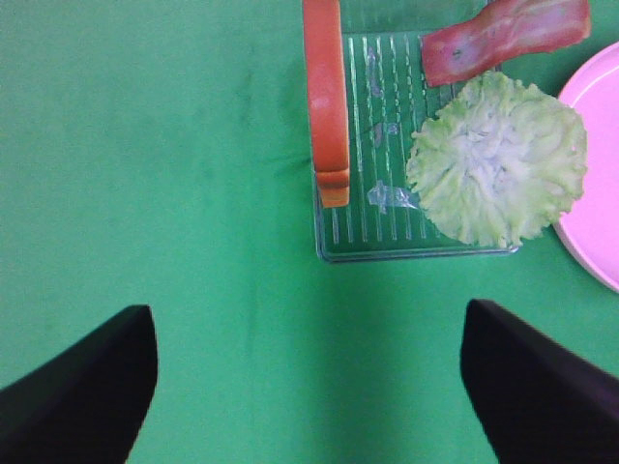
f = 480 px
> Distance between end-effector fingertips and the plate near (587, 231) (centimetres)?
Approximately 31.3 cm.
